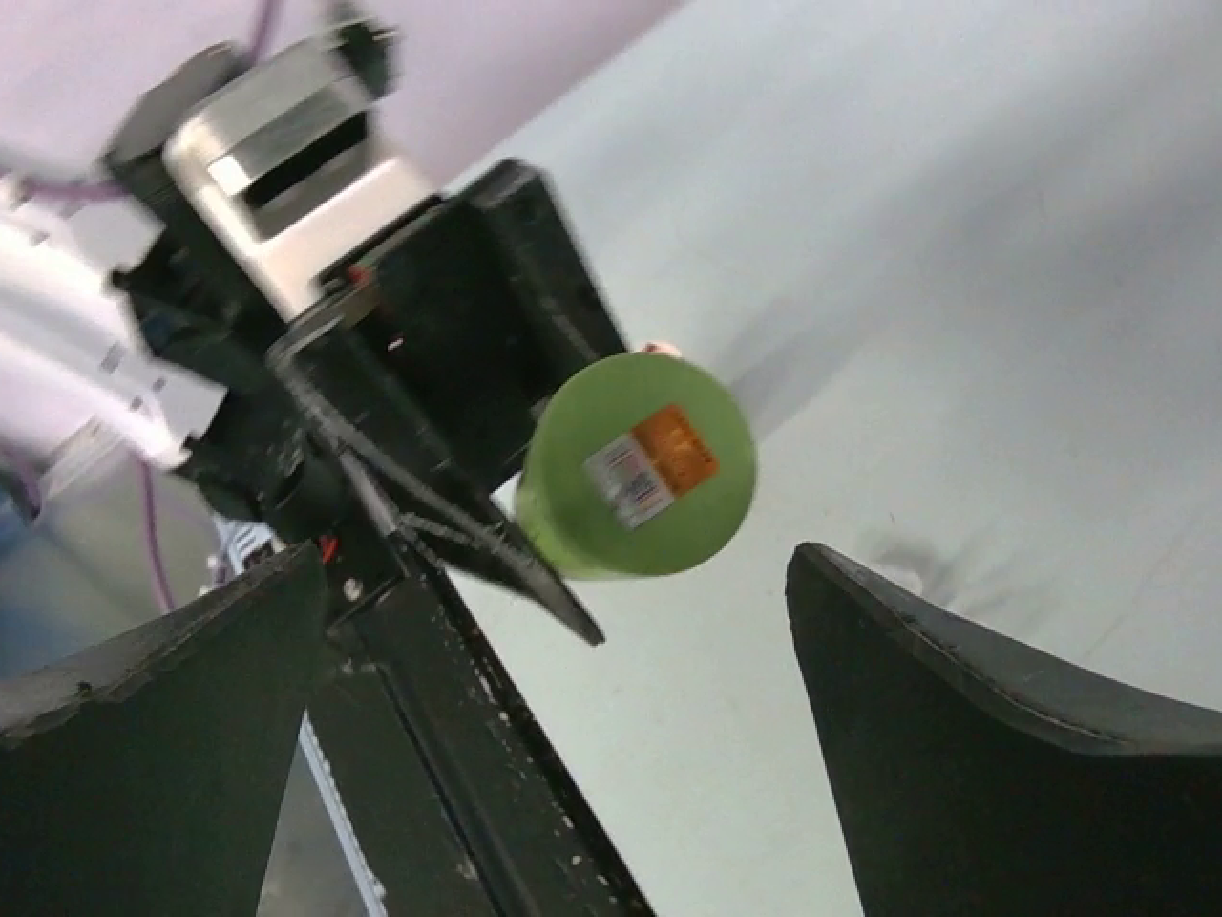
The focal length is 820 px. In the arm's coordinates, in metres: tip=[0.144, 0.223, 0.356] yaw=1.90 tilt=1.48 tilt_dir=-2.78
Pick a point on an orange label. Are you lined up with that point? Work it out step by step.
Orange label: pixel (684, 459)
Where the gripper would land if it went straight down: (797, 847)
Offset right in the image ≈ 0.022 m, after correcting for the viewing angle (in raw pixels, the point is left of the landing spot)
Offset up in the image ≈ 0.030 m
Image right, in the arm's axes = (cos(yaw), sin(yaw)) = (cos(1.90), sin(1.90)) = (-0.323, 0.946)
Image up, in the arm's axes = (-sin(yaw), cos(yaw)) = (-0.946, -0.323)
Move = offset right · image right + offset up · image up = 0.022 · (-0.323, 0.946) + 0.030 · (-0.946, -0.323) = (-0.035, 0.011) m
New position = tip + move = (0.144, 0.223) + (-0.035, 0.011) = (0.109, 0.234) m
Length of the move = √((-0.035)² + 0.011²) = 0.037 m
Lined up (within 0.02 m)? 0.037 ≥ 0.02, so no
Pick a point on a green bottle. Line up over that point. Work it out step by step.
Green bottle: pixel (632, 497)
Where the gripper would land if it went straight down: (797, 847)
Offset right in the image ≈ 0.011 m, after correcting for the viewing angle (in raw pixels, the point is left of the landing spot)
Offset up in the image ≈ 0.022 m
Image right, in the arm's axes = (cos(yaw), sin(yaw)) = (cos(1.90), sin(1.90)) = (-0.323, 0.946)
Image up, in the arm's axes = (-sin(yaw), cos(yaw)) = (-0.946, -0.323)
Move = offset right · image right + offset up · image up = 0.011 · (-0.323, 0.946) + 0.022 · (-0.946, -0.323) = (-0.024, 0.003) m
New position = tip + move = (0.144, 0.223) + (-0.024, 0.003) = (0.120, 0.226) m
Length of the move = √((-0.024)² + 0.003²) = 0.024 m
Lined up before moving (within 0.02 m)? 0.024 ≥ 0.02, so no
